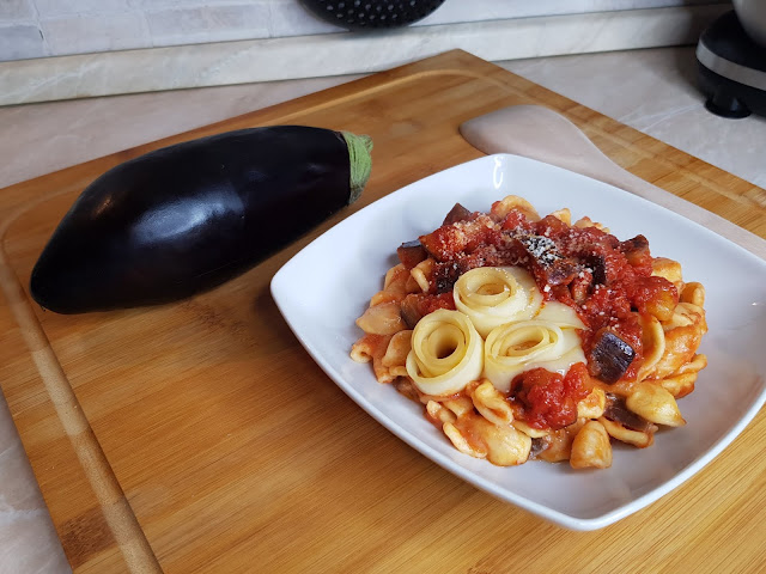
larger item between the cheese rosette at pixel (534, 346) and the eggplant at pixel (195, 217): eggplant
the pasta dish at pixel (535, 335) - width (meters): 0.16
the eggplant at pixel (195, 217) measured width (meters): 0.07
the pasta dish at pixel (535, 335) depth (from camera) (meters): 0.49
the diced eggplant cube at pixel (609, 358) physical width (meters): 0.02
